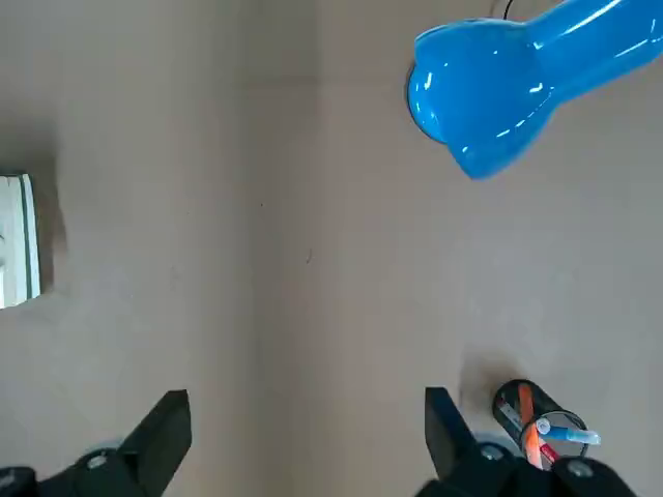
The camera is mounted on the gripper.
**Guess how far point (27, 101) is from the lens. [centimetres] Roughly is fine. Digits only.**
53

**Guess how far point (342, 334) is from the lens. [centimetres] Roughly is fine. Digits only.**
58

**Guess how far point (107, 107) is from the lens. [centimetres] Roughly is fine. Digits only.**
53

